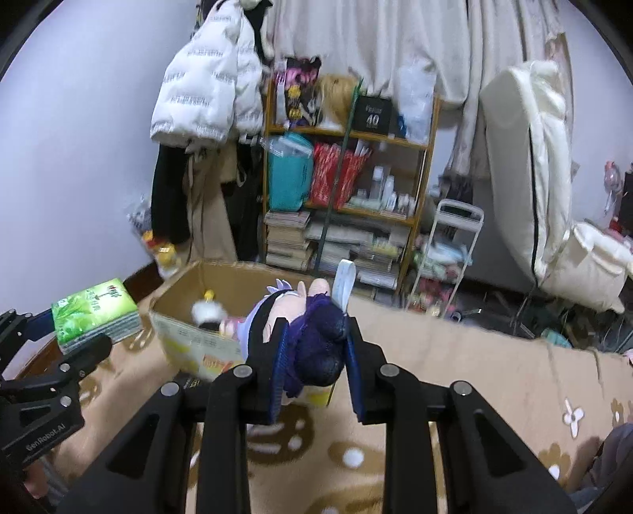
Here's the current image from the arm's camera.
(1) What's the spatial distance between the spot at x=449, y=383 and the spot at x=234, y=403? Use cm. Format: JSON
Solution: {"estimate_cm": 39.1}
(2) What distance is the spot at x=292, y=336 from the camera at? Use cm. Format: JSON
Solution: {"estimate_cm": 10.7}
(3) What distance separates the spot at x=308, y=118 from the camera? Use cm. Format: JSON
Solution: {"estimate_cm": 90.6}
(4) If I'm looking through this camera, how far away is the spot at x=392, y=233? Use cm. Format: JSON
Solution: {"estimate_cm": 108.5}
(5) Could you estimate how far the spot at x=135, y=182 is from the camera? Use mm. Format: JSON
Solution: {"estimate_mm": 888}
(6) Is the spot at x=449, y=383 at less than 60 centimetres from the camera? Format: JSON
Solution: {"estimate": true}
